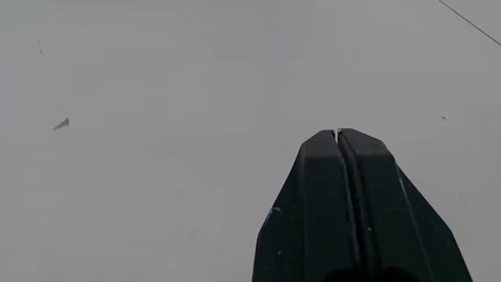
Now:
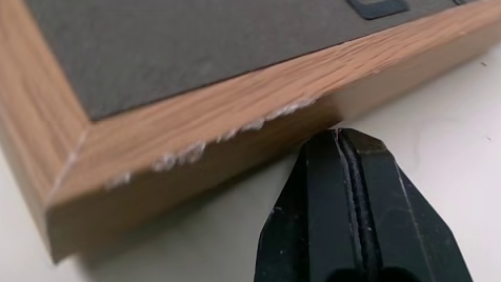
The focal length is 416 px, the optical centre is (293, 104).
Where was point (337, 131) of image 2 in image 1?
on the gripper
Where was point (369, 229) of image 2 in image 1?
on the gripper
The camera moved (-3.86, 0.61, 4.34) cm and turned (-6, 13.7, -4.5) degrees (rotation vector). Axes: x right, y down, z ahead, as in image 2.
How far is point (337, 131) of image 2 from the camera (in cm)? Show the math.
Same point in image 1: it moves with the camera, so can't triangulate
Depth by eye ≈ 8.6 cm
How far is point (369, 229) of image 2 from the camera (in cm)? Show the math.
Same point in image 1: it moves with the camera, so can't triangulate
Depth by eye ≈ 6.3 cm
